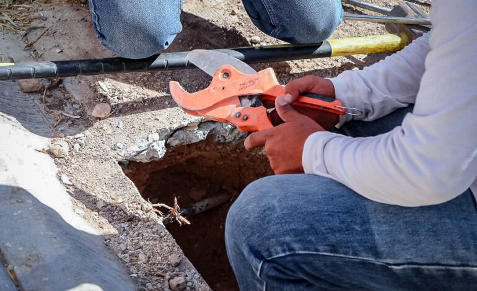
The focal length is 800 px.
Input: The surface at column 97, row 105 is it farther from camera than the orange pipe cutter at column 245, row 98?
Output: Yes
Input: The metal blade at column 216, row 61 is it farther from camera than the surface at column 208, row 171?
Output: No
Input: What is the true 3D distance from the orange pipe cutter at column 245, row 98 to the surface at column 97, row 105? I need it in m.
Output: 0.322 m
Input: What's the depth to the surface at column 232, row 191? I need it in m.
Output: 1.536 m
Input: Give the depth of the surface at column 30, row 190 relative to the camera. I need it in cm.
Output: 112.9 cm
